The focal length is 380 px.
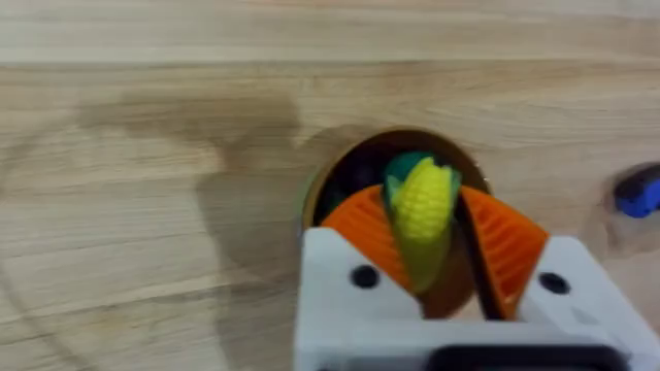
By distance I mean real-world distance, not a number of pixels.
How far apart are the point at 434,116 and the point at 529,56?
13.7cm

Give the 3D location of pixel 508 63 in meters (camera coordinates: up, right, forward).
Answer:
(0.133, 0.191, 0.395)

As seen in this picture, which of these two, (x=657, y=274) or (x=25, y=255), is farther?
(x=657, y=274)

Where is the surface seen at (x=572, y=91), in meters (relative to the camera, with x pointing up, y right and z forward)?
(0.110, 0.275, 0.420)

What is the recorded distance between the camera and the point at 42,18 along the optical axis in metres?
0.275

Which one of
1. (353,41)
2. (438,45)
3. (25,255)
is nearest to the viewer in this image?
(25,255)

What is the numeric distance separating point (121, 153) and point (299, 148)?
0.461ft

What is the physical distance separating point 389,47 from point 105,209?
28.1 cm

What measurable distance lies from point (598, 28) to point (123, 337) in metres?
0.575

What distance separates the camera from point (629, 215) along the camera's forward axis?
17.37 inches

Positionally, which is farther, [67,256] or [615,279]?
[615,279]

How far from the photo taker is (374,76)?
0.351 meters

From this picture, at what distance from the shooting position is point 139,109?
0.293 meters

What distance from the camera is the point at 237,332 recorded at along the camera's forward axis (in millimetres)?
314

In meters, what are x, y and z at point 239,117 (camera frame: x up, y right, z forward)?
(0.060, -0.073, 0.315)

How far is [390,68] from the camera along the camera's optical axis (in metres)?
0.356

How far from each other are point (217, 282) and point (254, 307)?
38mm

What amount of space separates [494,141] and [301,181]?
0.209 meters

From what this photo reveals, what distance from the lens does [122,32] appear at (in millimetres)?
290

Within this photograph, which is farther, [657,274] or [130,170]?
[657,274]

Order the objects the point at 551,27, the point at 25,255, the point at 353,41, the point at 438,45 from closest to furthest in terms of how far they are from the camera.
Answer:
the point at 25,255 → the point at 353,41 → the point at 438,45 → the point at 551,27

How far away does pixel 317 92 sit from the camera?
1.098 feet

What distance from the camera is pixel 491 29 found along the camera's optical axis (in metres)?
0.389
